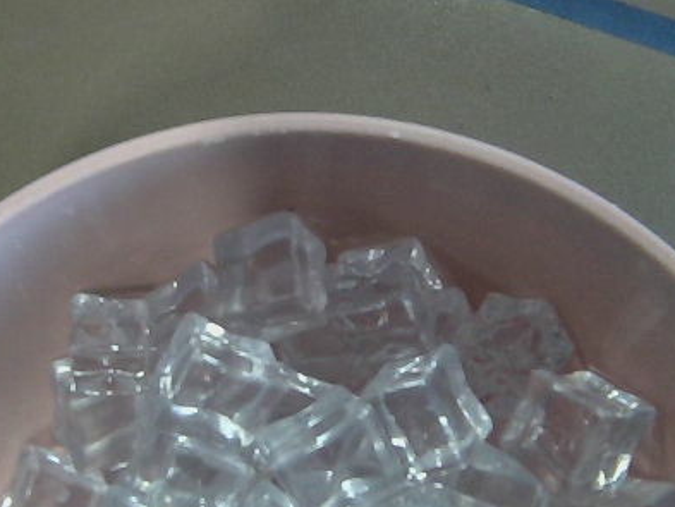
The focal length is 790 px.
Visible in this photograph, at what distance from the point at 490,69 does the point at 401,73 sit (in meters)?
0.027

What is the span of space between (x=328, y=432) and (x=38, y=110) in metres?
0.138

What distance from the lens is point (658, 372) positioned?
0.172 m

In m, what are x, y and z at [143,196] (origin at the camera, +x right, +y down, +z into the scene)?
(-0.039, -0.011, 0.159)

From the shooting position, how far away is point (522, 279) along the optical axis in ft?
0.613

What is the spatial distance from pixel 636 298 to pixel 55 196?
11.3 centimetres

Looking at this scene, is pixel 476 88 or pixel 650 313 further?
pixel 476 88

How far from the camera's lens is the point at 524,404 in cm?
18.7

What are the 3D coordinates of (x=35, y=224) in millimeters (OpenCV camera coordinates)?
(-57, -6, 148)

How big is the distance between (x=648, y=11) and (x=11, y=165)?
0.198m

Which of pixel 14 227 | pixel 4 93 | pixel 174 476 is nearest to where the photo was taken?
pixel 14 227

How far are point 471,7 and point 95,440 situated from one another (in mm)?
166

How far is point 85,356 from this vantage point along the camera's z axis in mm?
190

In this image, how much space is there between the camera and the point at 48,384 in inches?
7.63

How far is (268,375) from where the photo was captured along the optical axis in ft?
0.606

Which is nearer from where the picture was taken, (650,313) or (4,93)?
(650,313)

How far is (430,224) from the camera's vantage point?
7.17 inches

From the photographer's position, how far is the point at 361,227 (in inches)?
7.58

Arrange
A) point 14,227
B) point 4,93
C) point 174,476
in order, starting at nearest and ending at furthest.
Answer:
point 14,227 → point 174,476 → point 4,93

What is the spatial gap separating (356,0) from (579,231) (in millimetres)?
124

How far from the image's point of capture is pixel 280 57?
0.244 meters

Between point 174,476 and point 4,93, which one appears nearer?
point 174,476

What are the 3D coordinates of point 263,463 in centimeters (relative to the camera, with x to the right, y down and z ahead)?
(-1.7, 4.7, 17.6)
